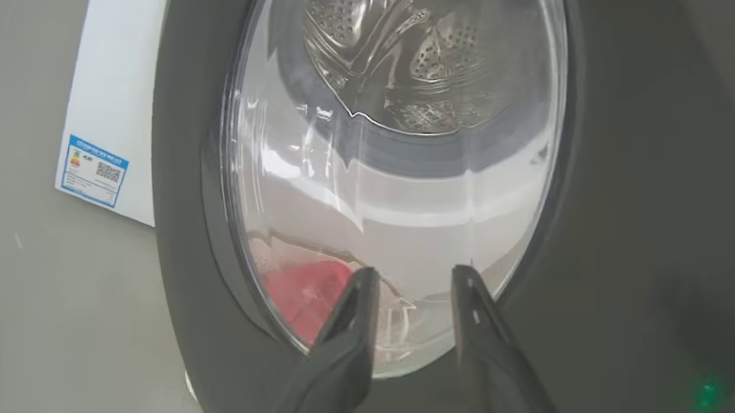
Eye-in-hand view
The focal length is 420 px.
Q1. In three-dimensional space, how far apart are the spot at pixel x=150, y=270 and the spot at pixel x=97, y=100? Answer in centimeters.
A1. Estimated: 25 cm.

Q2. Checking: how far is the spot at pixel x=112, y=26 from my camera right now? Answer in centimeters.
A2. I'd estimate 45 cm.

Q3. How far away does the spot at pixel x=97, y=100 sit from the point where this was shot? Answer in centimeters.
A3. Looks like 52 cm.

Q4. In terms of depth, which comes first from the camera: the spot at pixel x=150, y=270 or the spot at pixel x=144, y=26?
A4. The spot at pixel x=144, y=26, I think.

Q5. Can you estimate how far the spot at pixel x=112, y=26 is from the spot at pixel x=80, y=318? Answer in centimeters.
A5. About 36 cm.

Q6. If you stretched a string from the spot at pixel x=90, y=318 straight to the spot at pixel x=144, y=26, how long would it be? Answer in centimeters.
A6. Approximately 37 cm.

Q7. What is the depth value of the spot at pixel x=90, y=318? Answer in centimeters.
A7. 56 cm or so.

